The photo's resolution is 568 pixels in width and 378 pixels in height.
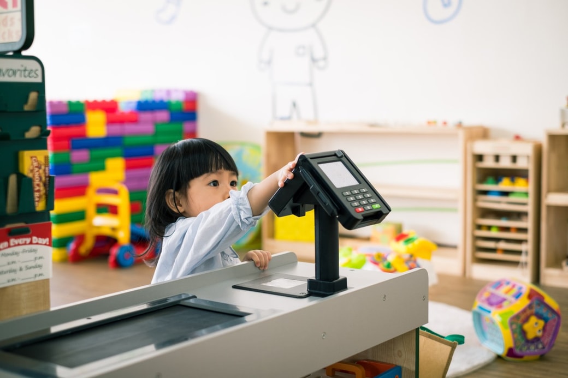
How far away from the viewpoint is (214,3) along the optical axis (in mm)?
5441

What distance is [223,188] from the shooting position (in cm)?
186

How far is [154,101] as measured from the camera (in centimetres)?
524

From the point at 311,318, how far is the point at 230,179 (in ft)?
2.40

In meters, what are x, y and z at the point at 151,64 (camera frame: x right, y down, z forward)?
(-1.09, -1.03, 5.86)

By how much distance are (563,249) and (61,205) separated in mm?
3119

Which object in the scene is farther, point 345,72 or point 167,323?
point 345,72

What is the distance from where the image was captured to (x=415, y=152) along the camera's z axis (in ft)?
15.2

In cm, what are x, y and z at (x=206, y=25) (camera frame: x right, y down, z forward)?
(-60, -126, 550)

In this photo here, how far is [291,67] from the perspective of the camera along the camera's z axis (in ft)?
16.8

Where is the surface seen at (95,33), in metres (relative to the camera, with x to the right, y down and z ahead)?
(-1.63, -1.36, 6.18)

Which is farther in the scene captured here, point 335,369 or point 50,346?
point 335,369

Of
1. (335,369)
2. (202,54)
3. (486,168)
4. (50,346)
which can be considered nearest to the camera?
(50,346)

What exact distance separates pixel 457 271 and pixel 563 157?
88cm

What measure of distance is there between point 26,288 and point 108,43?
4789 mm

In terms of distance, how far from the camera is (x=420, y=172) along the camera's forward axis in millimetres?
4637

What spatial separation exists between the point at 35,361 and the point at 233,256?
2.97 feet

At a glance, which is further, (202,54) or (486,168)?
(202,54)

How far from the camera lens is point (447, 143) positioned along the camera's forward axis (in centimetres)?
452

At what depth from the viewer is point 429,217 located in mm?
4629

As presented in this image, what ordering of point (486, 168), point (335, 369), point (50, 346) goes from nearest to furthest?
point (50, 346), point (335, 369), point (486, 168)

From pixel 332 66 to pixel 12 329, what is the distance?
400 centimetres

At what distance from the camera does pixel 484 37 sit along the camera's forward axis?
4355 mm
